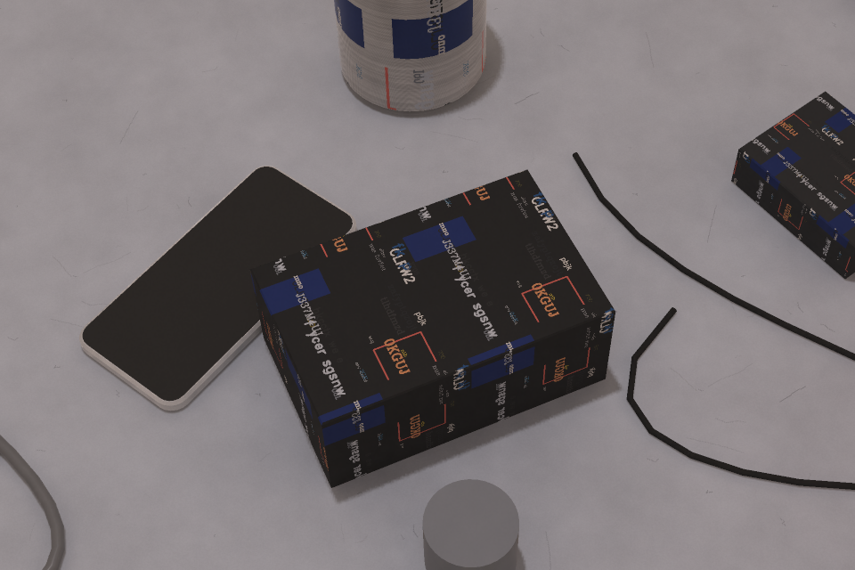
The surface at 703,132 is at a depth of 87.8 centimetres.
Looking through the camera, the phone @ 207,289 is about 81.1 centimetres away.
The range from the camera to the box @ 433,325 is 72.7 centimetres.
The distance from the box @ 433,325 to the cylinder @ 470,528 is 10.0 centimetres.
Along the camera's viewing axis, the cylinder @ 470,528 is 69.4 centimetres out.
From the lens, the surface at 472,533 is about 69.2 centimetres away.
